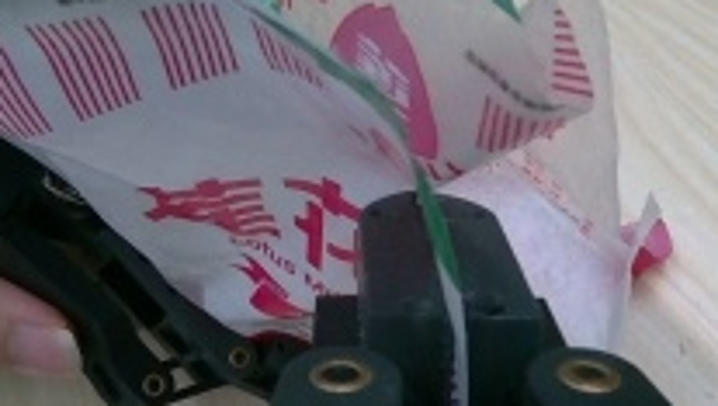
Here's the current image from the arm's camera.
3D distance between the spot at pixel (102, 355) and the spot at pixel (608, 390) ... 14.0cm
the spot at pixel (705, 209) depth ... 24.1cm
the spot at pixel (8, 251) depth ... 17.3cm
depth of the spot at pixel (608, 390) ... 7.0cm
